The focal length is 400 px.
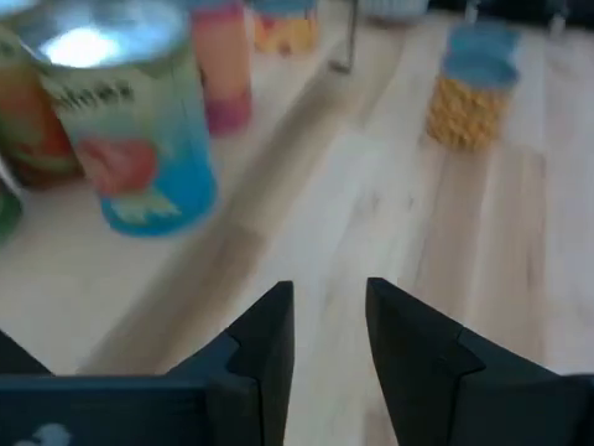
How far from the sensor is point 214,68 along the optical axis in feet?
0.84

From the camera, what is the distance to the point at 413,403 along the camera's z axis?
0.245 ft

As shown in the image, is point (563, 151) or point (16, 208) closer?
point (16, 208)

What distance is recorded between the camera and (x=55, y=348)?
0.563 ft

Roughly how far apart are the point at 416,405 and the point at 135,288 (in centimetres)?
15.6

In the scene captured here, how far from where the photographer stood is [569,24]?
1.704 ft

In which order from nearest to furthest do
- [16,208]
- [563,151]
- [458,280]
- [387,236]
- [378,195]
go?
[16,208] → [458,280] → [387,236] → [378,195] → [563,151]

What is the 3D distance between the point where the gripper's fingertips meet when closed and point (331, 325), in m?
0.13

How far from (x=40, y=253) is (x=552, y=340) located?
285mm

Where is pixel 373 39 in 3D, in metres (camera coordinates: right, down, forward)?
(0.094, -0.228, 0.500)

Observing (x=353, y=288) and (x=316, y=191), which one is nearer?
(x=353, y=288)

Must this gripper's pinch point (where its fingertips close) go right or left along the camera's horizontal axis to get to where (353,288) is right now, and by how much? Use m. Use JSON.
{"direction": "right", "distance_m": 0.026}

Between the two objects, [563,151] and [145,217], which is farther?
[563,151]

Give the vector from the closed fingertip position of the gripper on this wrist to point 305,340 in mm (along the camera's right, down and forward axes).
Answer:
(-4, 45, 115)

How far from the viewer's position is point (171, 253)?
8.24 inches

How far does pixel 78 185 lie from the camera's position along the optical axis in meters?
0.24

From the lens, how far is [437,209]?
0.973 feet

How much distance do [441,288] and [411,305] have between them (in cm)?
17.7

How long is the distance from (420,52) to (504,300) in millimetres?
340

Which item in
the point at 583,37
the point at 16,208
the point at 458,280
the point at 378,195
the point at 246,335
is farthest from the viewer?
the point at 583,37

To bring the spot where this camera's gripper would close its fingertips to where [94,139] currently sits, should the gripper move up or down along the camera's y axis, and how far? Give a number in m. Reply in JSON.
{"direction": "up", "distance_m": 0.059}

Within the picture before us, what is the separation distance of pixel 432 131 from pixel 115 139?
0.888ft

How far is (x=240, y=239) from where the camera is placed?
0.902 ft

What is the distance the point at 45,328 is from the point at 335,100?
318 millimetres

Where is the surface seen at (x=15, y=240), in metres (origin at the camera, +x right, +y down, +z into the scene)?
(-0.152, 0.010, 0.212)

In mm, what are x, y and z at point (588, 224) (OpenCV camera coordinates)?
(208, 1, 287)

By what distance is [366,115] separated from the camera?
0.38 metres
